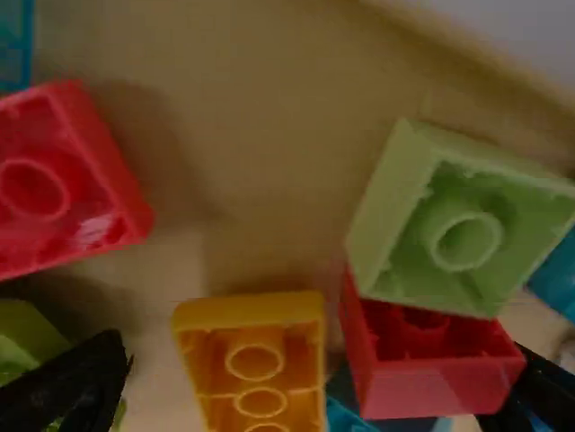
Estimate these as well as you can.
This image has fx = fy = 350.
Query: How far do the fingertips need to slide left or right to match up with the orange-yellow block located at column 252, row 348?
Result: left 11 millimetres
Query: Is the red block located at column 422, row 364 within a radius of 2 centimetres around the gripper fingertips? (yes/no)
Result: no
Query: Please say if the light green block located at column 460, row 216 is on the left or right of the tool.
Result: right
